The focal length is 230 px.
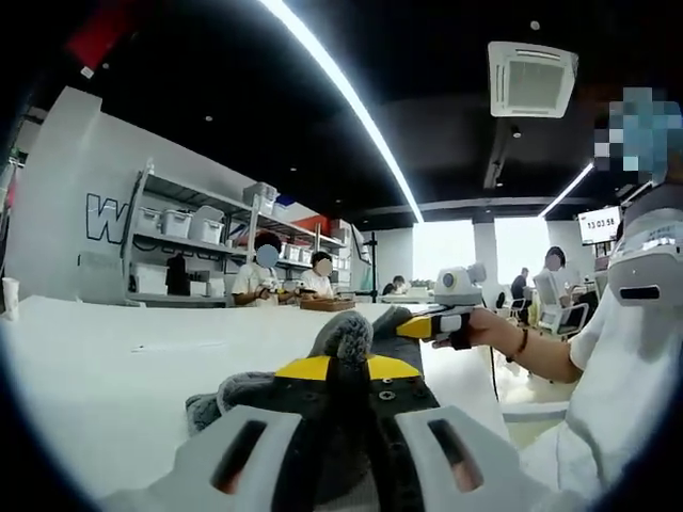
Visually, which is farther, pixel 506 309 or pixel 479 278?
pixel 506 309

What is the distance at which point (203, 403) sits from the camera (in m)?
0.169

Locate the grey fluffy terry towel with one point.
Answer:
(347,336)

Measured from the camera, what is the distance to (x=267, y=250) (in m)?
1.804

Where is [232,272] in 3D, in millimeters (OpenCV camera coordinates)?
(-1598, 226, 2898)

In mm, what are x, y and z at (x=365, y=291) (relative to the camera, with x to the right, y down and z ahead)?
(204, 361, 2292)

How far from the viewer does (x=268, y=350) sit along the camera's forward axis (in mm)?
472

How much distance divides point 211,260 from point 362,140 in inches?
103.74

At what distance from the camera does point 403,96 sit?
78.93 inches

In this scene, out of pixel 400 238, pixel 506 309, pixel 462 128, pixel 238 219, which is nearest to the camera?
pixel 462 128

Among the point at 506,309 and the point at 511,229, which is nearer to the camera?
the point at 506,309

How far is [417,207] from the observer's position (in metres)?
4.773

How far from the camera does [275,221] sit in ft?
10.073

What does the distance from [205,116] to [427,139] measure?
2886 millimetres

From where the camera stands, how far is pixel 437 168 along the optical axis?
3.520 meters

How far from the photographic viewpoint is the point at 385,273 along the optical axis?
6.318m

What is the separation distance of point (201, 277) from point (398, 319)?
2849 millimetres

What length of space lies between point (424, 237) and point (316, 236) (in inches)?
135.72
